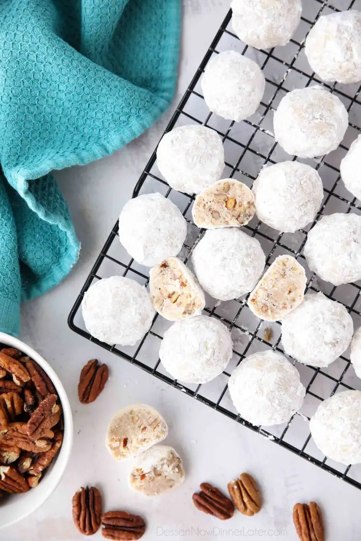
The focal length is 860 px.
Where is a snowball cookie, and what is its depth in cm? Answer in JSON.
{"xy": [266, 388], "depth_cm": 41.6}
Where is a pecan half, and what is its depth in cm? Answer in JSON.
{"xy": [87, 510], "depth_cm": 46.2}
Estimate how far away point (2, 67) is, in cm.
43.2
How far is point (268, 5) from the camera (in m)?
0.414
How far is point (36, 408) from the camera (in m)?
0.425
